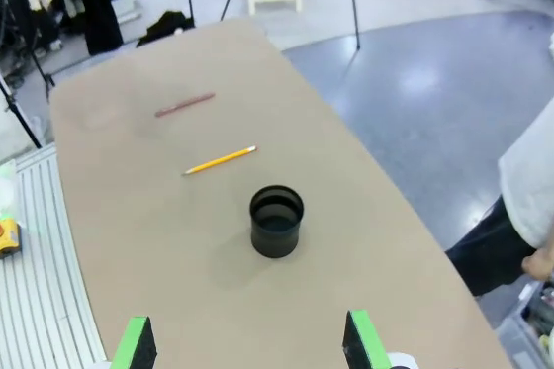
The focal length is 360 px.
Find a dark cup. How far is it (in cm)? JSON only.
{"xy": [277, 209], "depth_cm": 59.3}
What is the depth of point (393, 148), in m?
1.88
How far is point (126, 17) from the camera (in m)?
2.56
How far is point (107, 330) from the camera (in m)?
0.55
